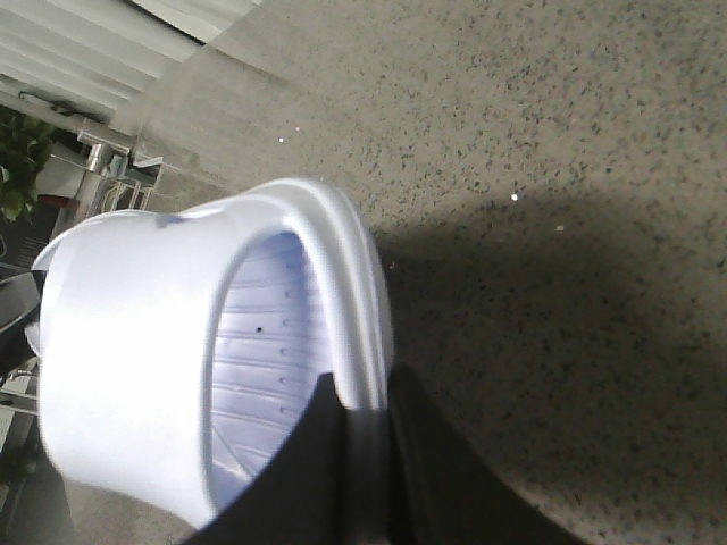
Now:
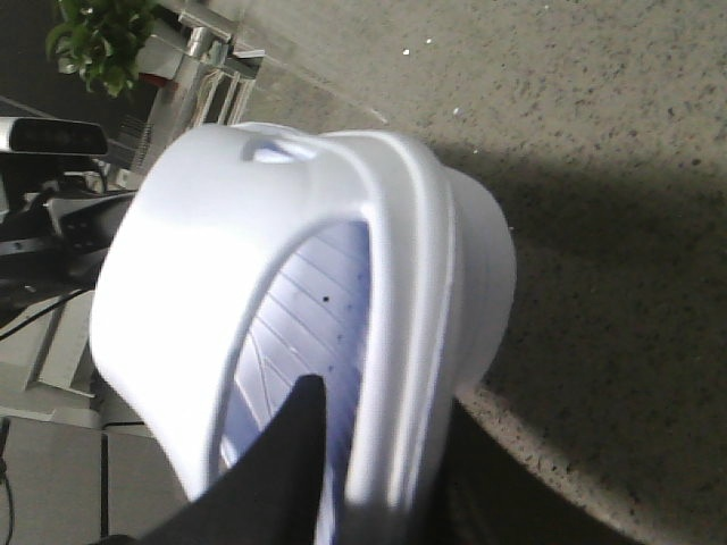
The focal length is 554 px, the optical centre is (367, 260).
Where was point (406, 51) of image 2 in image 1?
[280, 139]
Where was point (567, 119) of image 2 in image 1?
[398, 171]
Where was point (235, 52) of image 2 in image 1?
[135, 163]
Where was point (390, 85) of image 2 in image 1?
[270, 168]
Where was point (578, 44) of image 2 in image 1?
[400, 116]
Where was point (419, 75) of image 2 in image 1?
[292, 156]
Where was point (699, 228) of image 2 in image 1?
[485, 230]
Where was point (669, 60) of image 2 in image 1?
[457, 118]
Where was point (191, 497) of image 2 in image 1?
on the gripper
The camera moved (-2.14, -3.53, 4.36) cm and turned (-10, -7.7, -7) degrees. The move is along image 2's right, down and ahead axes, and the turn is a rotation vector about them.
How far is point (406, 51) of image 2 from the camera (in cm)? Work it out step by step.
In image 1: (280, 139)
Lens distortion: small
With the camera's turn undone = (280, 139) rotated by (10, 7.7, 7) degrees = (375, 29)
Parallax in x = 375 - 406 = -31 px
Pixels from centre = 375 - 367 = 8 px
Depth = (focal length * move right - pixels from centre * move ahead) / parallax = (554 * (-2.14) - 8 * 4.36) / (-31) = (-1185.56 - 34.88) / (-31) = -1220.44 / (-31) = 39.4 cm
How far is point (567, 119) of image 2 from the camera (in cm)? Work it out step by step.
In image 1: (398, 171)
Lens distortion: small
With the camera's turn undone = (398, 171) rotated by (10, 7.7, 7) degrees = (494, 75)
Parallax in x = 494 - 567 = -73 px
Pixels from centre = 494 - 367 = 127 px
Depth = (focal length * move right - pixels from centre * move ahead) / parallax = (554 * (-2.14) - 127 * 4.36) / (-73) = (-1185.56 - 553.72) / (-73) = -1739.28 / (-73) = 23.8 cm
